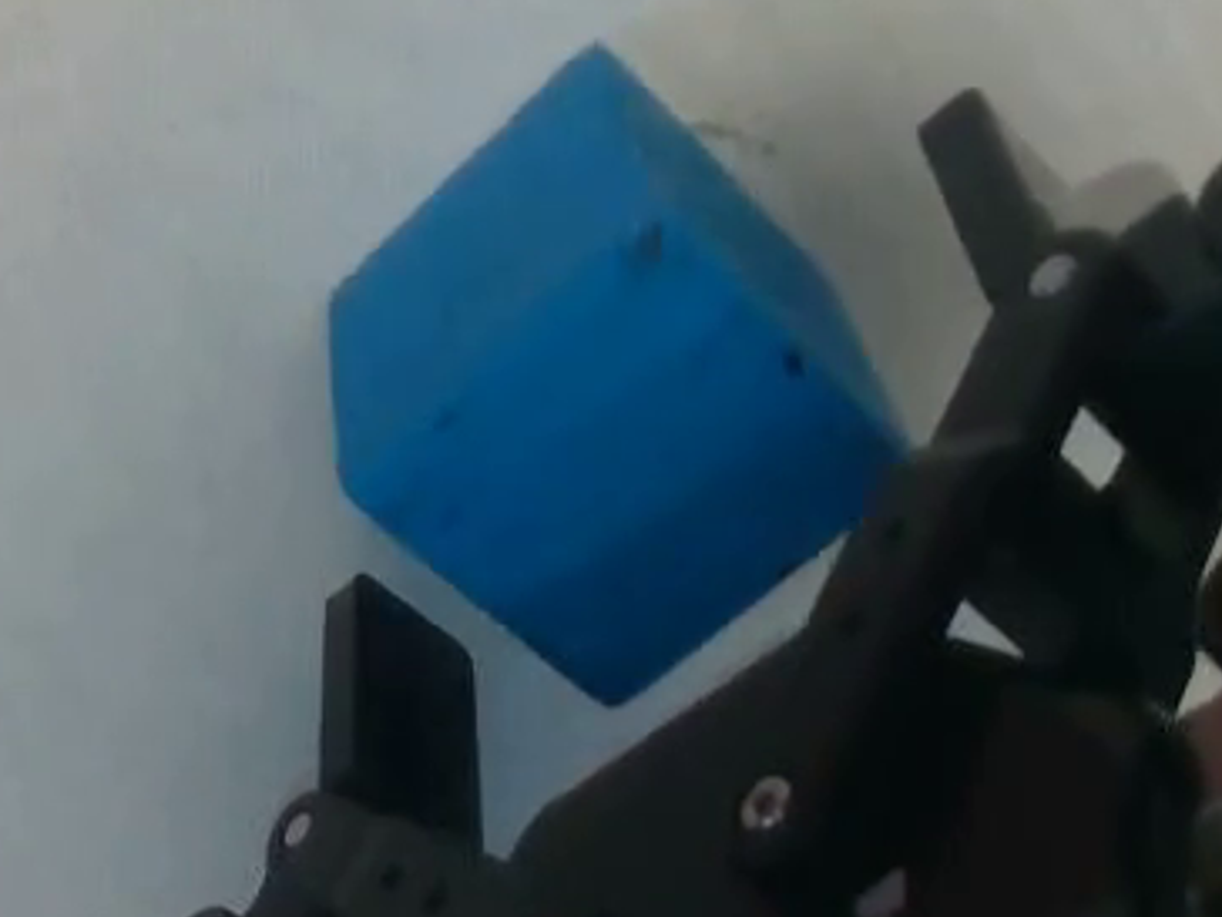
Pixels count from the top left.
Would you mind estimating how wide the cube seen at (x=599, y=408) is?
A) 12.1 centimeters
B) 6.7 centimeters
B) 6.7 centimeters

